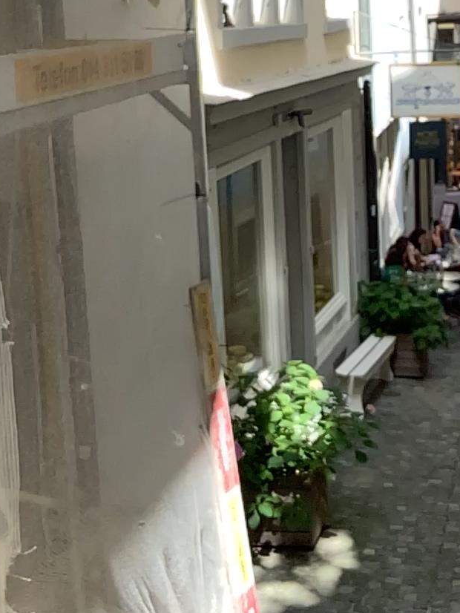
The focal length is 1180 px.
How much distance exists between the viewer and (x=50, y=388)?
11.5ft

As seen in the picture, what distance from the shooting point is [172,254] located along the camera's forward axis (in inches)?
167

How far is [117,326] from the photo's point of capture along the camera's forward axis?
3.92 meters

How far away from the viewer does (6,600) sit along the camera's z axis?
3016mm

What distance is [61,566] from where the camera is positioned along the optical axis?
12.1 feet

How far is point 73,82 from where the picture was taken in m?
3.57

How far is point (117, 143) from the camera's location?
392 centimetres

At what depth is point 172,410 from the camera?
4.21 metres

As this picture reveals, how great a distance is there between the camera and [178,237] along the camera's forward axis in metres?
4.28
